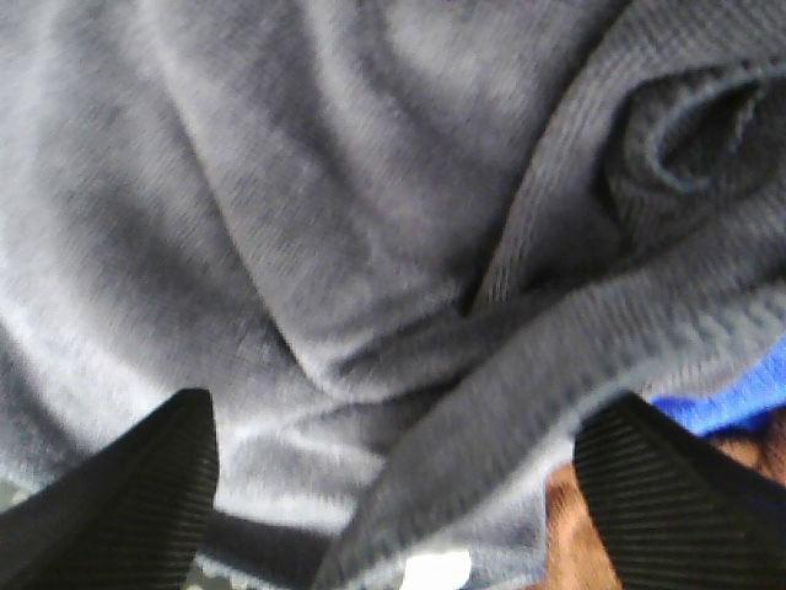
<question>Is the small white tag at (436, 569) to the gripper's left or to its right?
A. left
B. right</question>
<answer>B.</answer>
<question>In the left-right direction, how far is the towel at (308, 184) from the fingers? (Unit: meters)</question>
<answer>left: 0.016 m</answer>
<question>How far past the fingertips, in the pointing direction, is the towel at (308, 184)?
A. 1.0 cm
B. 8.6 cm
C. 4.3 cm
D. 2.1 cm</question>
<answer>D.</answer>
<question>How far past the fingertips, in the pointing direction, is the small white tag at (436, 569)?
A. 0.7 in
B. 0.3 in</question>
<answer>A.</answer>
